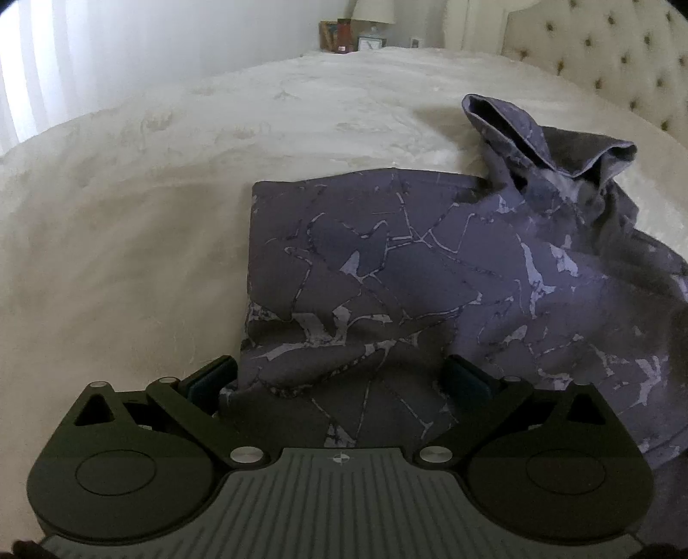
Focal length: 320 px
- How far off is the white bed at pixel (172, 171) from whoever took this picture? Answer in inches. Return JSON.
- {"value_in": 9}
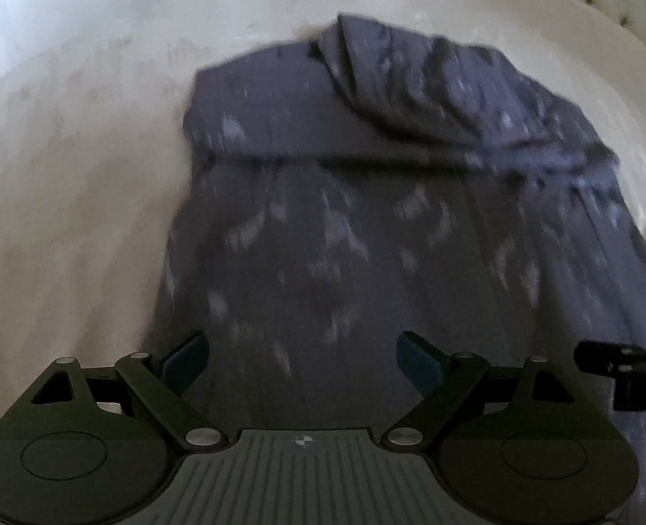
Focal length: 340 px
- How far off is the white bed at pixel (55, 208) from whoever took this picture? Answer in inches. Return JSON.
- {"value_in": 9}
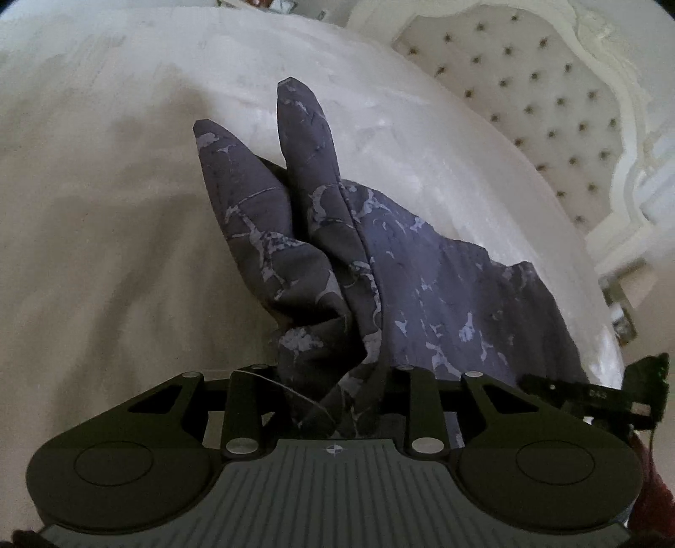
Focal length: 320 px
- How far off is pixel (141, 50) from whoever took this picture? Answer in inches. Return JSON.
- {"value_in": 11}
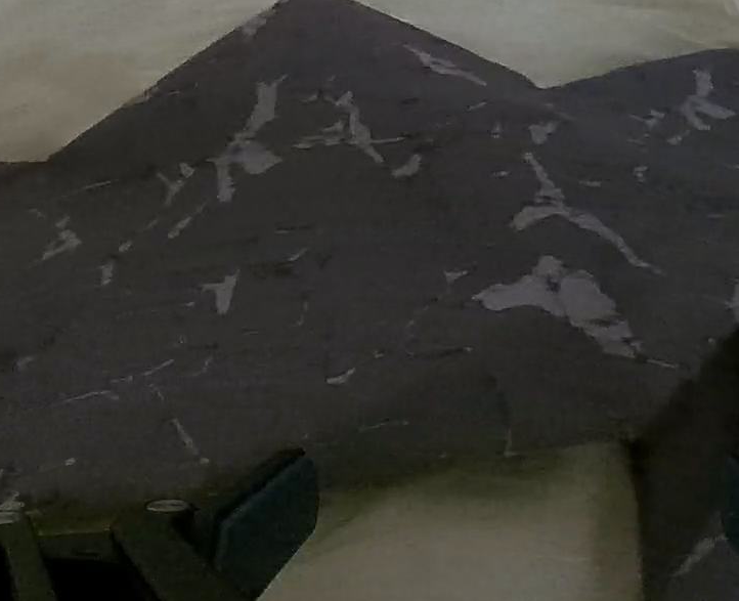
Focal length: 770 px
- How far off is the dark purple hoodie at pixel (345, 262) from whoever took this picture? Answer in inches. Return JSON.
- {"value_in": 8}
